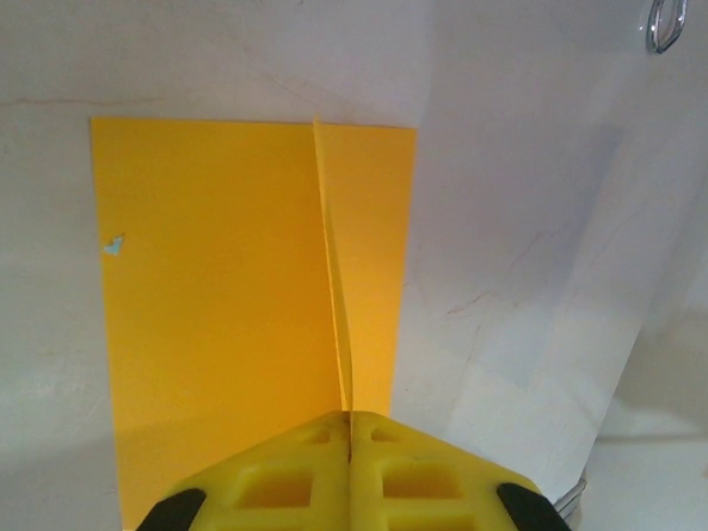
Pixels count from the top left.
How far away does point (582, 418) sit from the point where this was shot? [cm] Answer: 48.9 cm.
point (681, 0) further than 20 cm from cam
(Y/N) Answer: Y.
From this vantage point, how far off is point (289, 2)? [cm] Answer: 10.5 cm.
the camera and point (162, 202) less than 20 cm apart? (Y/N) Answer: Y.
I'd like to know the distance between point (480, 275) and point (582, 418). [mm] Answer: 361 mm.
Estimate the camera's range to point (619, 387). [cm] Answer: 64.8 cm.
